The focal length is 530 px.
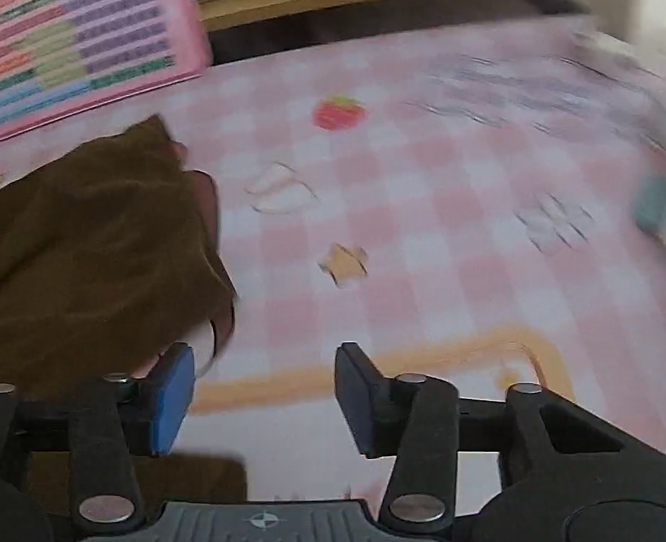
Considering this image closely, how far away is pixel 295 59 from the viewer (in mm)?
430

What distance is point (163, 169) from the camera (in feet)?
1.103

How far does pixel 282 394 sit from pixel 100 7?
37.4 cm

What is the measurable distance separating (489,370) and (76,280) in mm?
241

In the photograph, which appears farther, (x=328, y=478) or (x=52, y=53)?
(x=52, y=53)

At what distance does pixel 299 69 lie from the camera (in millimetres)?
418

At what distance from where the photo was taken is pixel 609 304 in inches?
9.85

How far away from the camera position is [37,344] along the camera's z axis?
10.60 inches

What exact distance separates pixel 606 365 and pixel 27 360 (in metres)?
0.308

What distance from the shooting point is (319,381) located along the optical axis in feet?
0.821

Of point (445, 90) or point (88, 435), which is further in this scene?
point (445, 90)

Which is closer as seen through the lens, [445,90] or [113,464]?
[113,464]

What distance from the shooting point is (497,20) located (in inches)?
17.04

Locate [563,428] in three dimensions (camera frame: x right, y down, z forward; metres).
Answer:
(0.040, 0.027, 0.083)

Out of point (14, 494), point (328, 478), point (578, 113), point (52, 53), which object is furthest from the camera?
point (52, 53)

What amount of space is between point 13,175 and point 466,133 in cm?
37.5

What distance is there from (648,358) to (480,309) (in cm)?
9.3

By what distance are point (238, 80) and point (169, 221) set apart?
0.172 meters

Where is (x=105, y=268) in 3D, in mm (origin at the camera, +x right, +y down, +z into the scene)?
(-137, 0, 300)

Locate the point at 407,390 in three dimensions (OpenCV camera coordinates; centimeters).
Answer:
(1.4, 2.3, 9.8)

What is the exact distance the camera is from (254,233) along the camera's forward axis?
31.3 cm

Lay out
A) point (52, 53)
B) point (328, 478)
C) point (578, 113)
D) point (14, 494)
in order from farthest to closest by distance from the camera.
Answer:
point (52, 53), point (578, 113), point (328, 478), point (14, 494)

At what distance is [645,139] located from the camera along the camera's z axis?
1.037 ft
